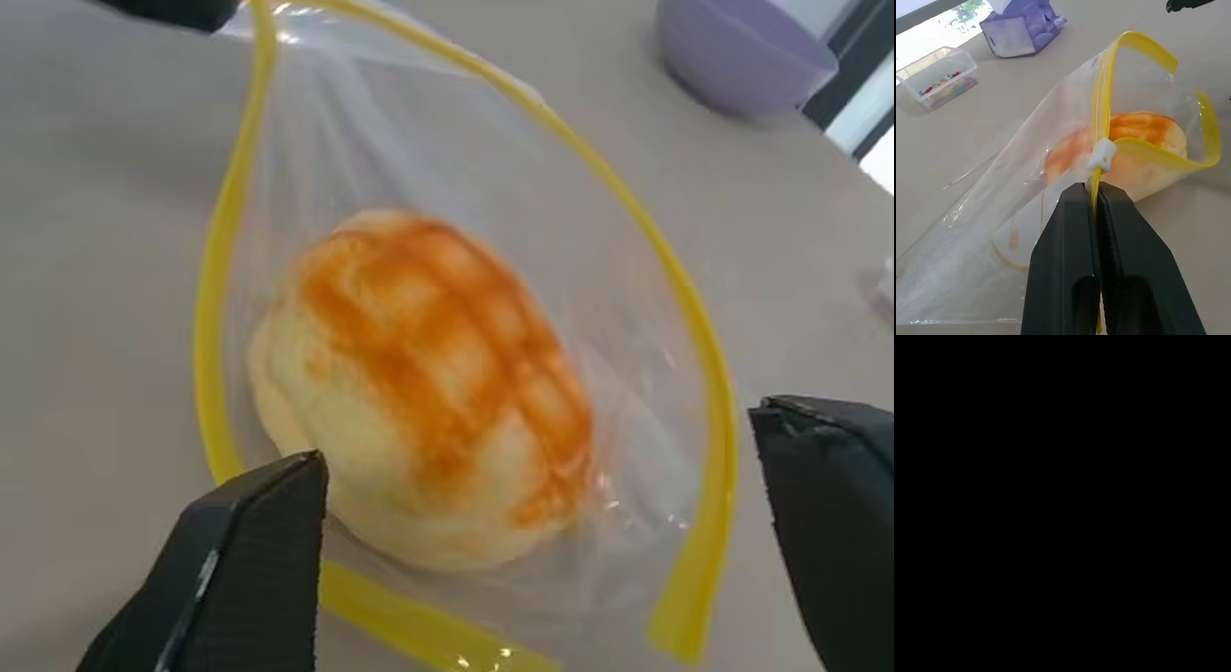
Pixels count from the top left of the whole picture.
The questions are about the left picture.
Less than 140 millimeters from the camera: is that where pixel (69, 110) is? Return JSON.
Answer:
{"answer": false}
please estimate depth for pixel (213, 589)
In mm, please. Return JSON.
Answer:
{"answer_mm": 68}
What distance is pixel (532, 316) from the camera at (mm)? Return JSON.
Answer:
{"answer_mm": 178}
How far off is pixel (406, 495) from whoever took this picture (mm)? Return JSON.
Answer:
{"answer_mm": 153}
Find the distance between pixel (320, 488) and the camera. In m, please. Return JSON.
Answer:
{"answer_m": 0.108}
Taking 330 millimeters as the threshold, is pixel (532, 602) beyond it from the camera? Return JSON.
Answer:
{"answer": false}
